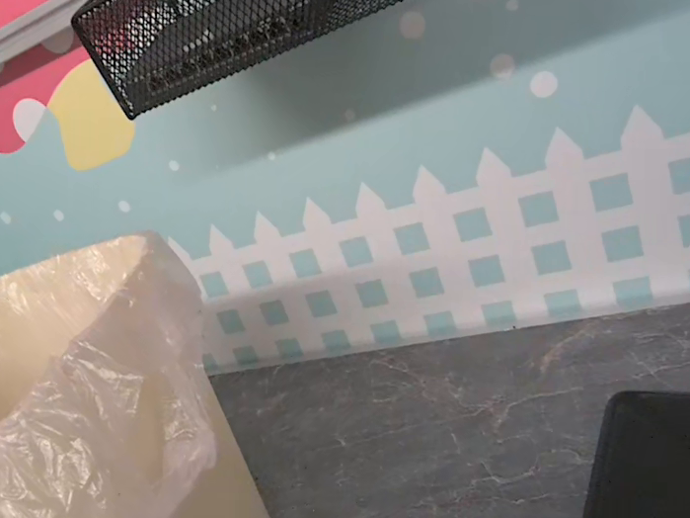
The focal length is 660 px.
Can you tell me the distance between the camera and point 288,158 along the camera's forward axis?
0.676 metres

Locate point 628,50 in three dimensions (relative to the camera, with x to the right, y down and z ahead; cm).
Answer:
(22.1, -15.7, 57.7)

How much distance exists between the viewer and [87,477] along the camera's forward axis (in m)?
0.278

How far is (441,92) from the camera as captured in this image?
618 mm

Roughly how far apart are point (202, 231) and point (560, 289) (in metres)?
0.375

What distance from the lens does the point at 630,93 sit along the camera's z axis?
59.2 cm

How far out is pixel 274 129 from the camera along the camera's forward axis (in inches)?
26.11

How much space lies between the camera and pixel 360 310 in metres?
0.743

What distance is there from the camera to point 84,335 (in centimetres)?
32.3

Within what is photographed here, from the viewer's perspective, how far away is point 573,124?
61.1 centimetres

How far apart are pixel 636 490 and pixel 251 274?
0.453 metres

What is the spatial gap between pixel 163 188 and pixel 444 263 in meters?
0.313

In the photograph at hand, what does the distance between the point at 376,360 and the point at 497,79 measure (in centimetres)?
27.8

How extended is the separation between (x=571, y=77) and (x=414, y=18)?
0.456 ft

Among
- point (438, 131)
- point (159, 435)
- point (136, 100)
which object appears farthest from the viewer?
point (438, 131)

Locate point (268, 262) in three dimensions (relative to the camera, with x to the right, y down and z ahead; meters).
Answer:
(-0.092, 0.003, 0.738)

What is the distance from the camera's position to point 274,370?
744 mm

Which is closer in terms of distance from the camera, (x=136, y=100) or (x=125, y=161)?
(x=136, y=100)

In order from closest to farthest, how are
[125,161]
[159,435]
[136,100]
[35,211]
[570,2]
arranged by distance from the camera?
[159,435]
[136,100]
[570,2]
[125,161]
[35,211]

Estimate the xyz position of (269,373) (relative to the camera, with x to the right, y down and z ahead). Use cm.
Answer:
(-9.0, 11.9, 74.3)

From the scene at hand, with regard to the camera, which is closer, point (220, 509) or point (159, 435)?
point (159, 435)

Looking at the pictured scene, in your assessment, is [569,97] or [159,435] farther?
[569,97]

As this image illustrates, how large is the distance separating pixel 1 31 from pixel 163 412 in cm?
48.0
